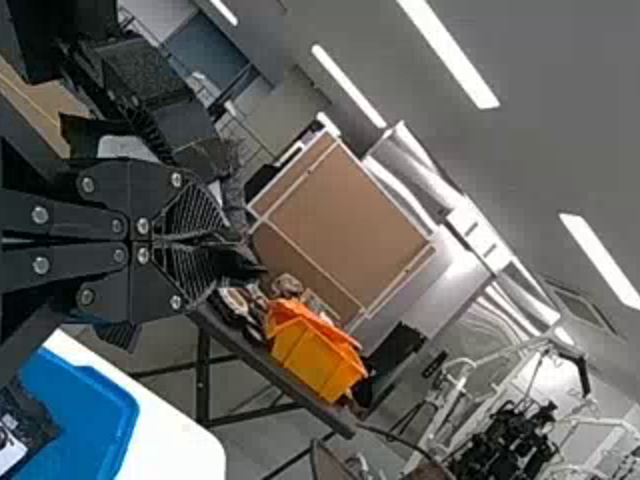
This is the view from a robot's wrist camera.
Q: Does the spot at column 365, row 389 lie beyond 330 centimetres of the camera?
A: yes
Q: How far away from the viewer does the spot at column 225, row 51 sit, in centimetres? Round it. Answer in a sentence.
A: From where the picture was taken, the spot at column 225, row 51 is about 628 centimetres away.
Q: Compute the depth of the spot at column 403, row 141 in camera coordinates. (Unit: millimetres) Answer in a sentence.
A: The spot at column 403, row 141 has a depth from the camera of 4200 millimetres.
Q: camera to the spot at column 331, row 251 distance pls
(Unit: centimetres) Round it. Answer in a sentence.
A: The z-distance from the camera to the spot at column 331, row 251 is 357 centimetres.
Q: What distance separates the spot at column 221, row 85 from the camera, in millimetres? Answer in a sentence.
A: The spot at column 221, row 85 sits 6363 millimetres from the camera.
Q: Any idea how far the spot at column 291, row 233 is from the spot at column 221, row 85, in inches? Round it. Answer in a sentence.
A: The direct distance between the spot at column 291, row 233 and the spot at column 221, row 85 works out to 149 inches.
